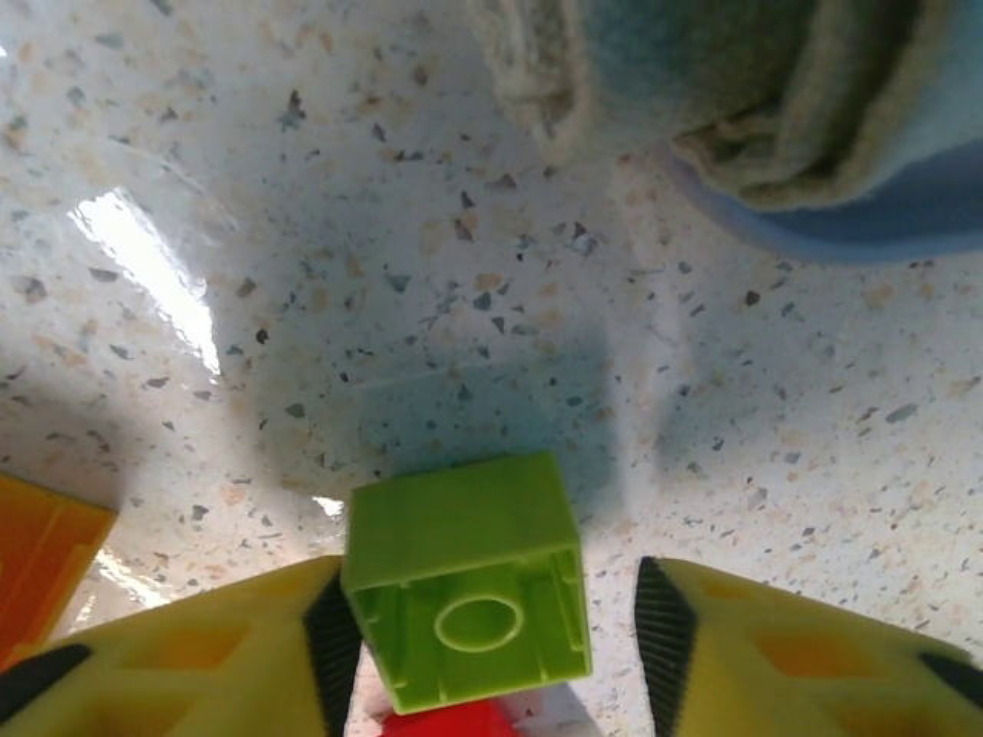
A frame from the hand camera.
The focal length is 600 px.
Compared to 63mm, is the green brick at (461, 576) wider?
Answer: no
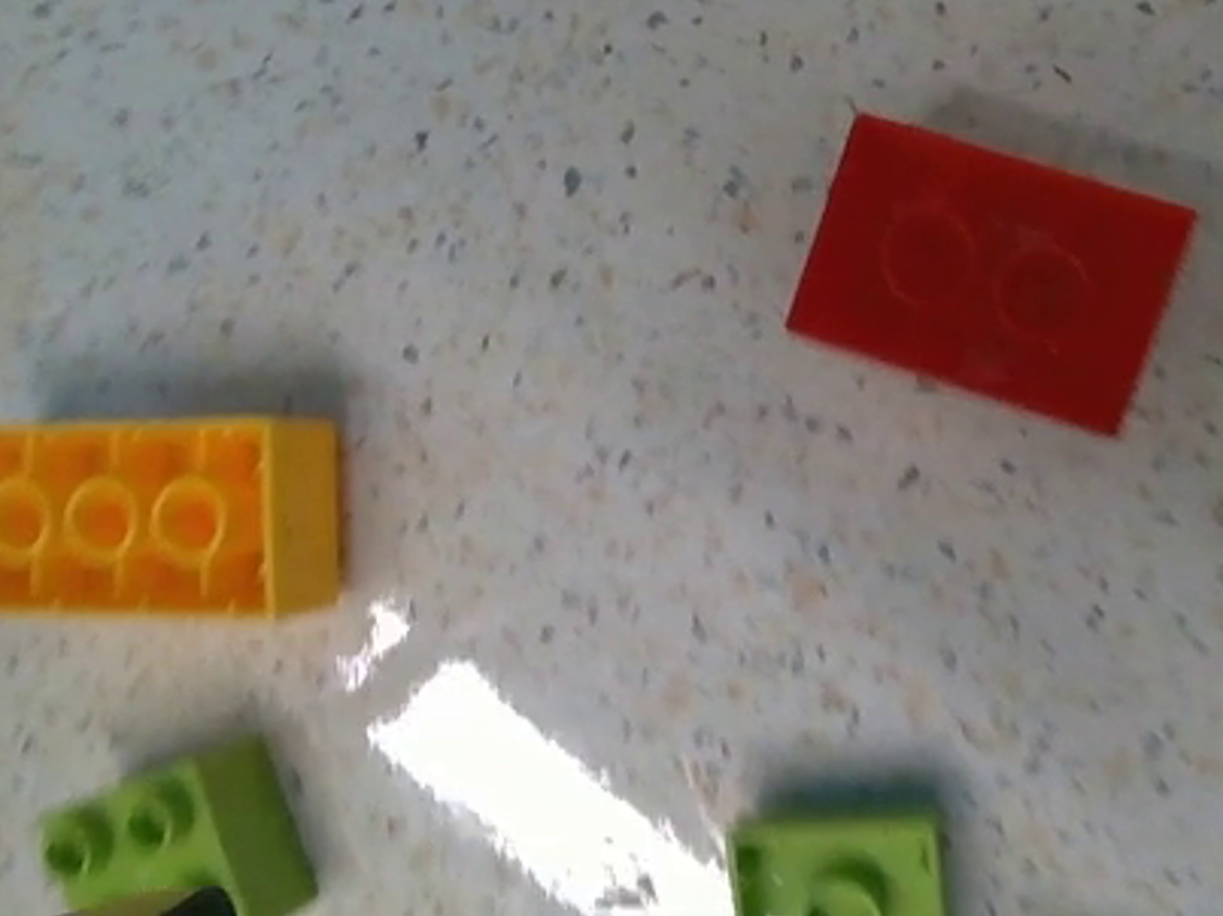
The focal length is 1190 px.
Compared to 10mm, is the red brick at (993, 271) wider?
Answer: yes
